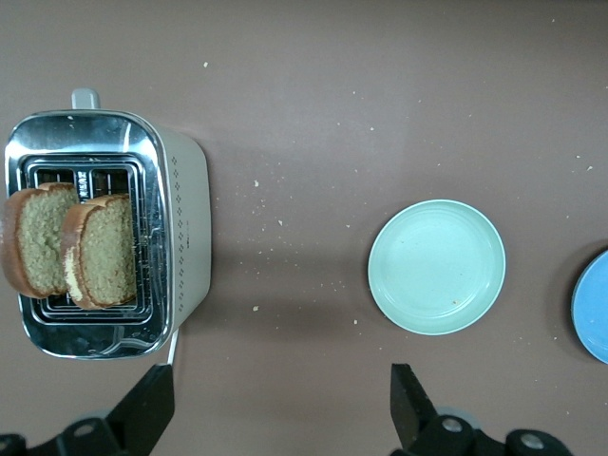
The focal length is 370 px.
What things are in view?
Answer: There is a toaster, two slices of bread, a mint-green plate, part of a blue plate, scattered crumbs and dark gripper parts.
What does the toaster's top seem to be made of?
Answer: It seems to be made of shiny, polished metal.
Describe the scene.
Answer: A toaster lies on the left of a brownish-grey surface, seen from above, with two slices of bread at its slots. A mint-green plate sits to the right, and a blue plate is cut off by the right edge. Small crumbs are scattered over the surface, and two dark gripper fingers reach in from the bottom.
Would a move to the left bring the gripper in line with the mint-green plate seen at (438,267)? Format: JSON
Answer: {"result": false}
